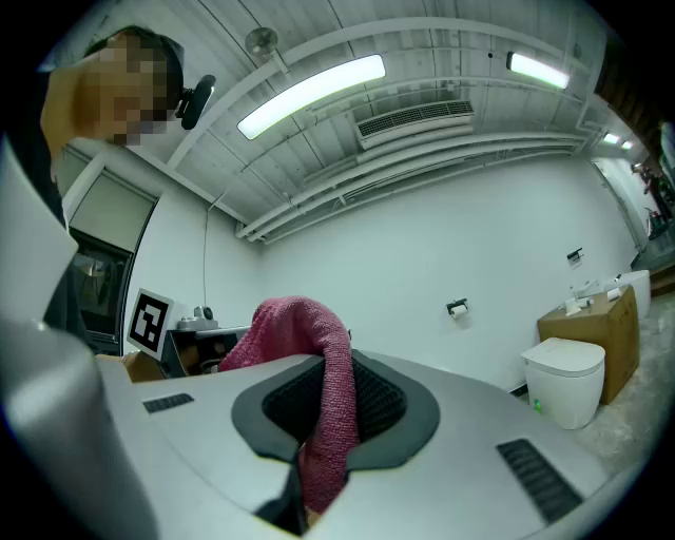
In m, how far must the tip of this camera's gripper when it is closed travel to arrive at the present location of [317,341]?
0.010

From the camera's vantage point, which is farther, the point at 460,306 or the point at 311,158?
the point at 311,158

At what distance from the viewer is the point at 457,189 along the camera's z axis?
1.536 metres

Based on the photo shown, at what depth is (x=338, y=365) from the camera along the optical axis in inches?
3.58

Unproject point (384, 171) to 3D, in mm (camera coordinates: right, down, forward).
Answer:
(496, -1065, 1543)

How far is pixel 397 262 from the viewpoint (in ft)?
5.225

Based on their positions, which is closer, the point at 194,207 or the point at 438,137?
the point at 438,137

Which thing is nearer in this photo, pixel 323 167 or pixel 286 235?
pixel 323 167

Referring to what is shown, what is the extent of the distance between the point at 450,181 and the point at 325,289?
2.027 metres

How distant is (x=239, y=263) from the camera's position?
76.73 inches

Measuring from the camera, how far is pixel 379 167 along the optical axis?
157.8 centimetres

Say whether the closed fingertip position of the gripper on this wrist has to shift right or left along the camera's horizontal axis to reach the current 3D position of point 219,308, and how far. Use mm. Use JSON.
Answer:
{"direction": "left", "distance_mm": 1283}

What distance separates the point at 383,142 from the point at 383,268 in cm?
131.8

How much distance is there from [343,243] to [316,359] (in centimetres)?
184.7

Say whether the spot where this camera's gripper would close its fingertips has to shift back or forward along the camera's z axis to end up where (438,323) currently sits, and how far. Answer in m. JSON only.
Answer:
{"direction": "forward", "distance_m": 1.169}

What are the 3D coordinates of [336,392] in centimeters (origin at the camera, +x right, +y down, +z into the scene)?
(-0.1, 7.2, 8.0)

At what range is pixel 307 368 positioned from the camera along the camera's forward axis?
8.0 centimetres

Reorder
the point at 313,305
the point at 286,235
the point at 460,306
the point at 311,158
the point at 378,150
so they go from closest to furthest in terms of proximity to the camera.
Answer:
the point at 313,305
the point at 460,306
the point at 378,150
the point at 311,158
the point at 286,235

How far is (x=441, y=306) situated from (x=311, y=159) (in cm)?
207.6

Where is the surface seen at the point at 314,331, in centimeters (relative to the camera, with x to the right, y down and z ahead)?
(-1.6, 4.2, 10.4)

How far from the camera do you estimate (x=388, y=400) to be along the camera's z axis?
0.060 m

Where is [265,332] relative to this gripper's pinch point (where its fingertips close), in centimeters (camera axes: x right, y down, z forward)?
(-4.8, -0.5, 0.3)

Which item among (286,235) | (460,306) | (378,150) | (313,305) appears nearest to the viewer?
(313,305)

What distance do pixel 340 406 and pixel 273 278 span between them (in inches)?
89.40

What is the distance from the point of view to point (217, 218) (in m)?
1.769

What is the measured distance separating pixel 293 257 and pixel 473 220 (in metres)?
2.212

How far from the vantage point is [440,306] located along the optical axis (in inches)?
51.65
